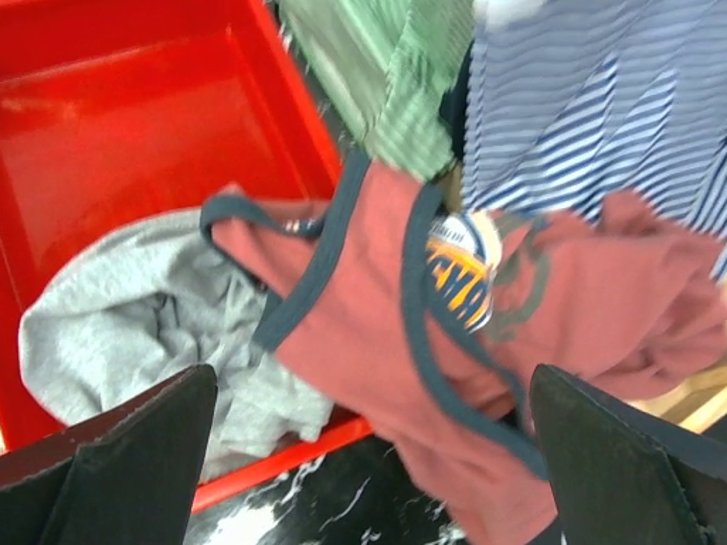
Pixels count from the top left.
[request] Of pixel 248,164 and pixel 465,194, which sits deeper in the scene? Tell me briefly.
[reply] For pixel 248,164 versus pixel 465,194, the deeper object is pixel 248,164.
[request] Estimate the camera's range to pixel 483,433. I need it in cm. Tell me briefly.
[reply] Pixel 483,433 sits 36.5cm from the camera.
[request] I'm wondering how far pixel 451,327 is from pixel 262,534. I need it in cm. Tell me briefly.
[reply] Straight-line distance, pixel 262,534 to pixel 451,327: 21.9cm.
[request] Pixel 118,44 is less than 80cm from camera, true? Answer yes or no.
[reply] yes
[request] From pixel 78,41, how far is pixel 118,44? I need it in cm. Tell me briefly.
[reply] Measured in 3D, the distance from pixel 78,41 to pixel 118,44 is 3.4cm.
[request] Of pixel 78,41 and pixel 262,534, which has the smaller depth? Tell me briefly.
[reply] Between pixel 78,41 and pixel 262,534, the one closer to the camera is pixel 262,534.
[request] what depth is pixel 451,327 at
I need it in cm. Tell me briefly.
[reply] Pixel 451,327 lies at roughly 37.1cm from the camera.
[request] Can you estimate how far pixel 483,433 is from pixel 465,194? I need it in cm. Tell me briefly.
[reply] Taking depth into account, pixel 465,194 and pixel 483,433 are 16.3cm apart.
